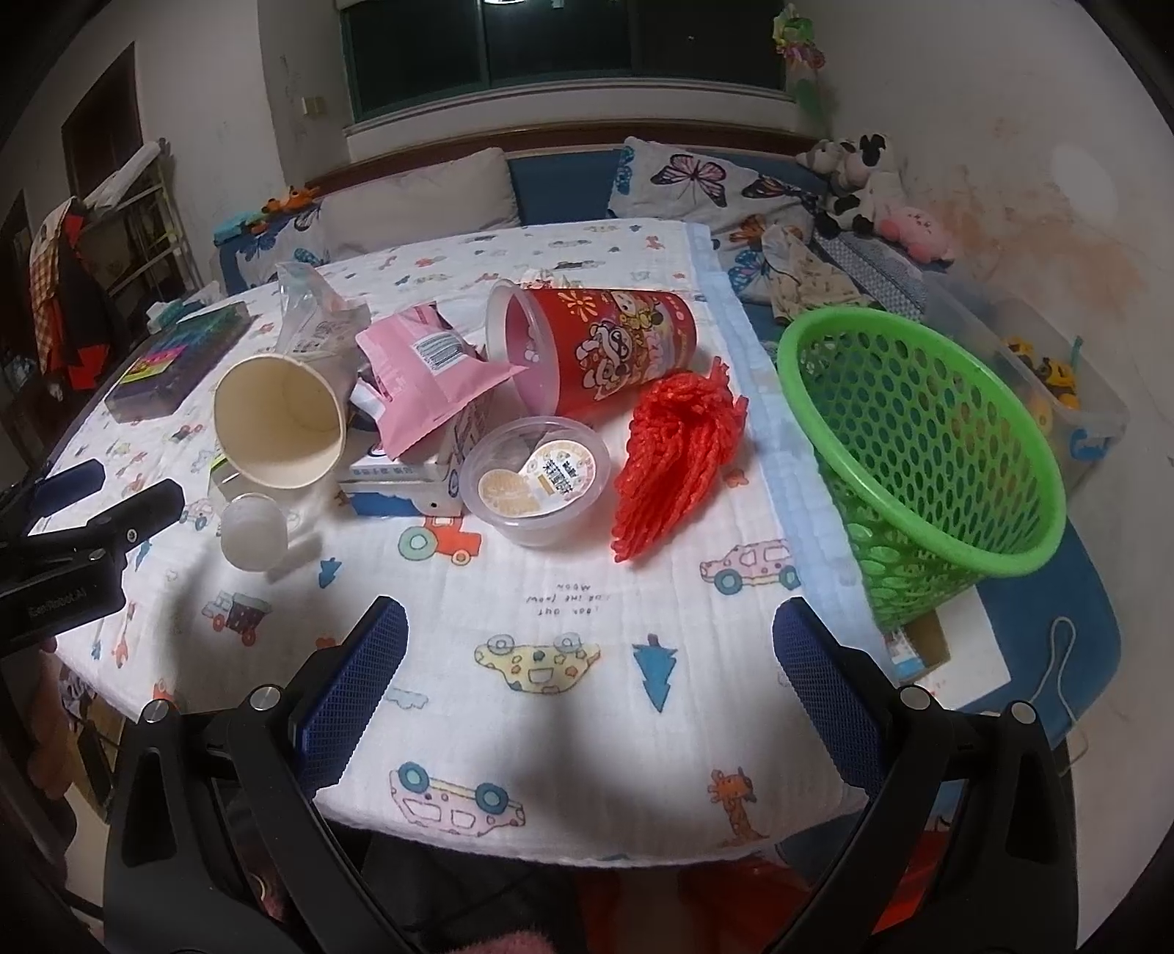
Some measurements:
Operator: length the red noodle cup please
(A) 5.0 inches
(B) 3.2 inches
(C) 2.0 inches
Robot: (A) 5.0 inches
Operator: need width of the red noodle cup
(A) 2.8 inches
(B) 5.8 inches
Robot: (A) 2.8 inches
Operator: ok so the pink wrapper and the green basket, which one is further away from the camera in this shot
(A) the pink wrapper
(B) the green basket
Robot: (B) the green basket
